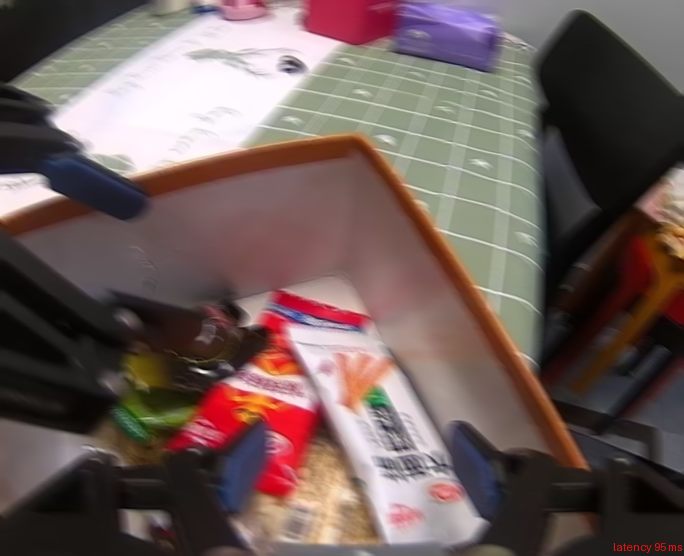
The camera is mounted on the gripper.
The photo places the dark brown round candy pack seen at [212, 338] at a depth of nine inches.
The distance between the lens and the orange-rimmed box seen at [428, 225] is seven inches.
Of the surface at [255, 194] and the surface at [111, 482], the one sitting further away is the surface at [255, 194].
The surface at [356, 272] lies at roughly eleven inches from the camera.
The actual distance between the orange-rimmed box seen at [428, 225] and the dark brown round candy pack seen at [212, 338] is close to five inches.
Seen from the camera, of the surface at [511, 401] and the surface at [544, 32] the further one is the surface at [544, 32].
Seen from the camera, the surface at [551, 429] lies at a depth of five inches.
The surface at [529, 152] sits seventeen inches from the camera.
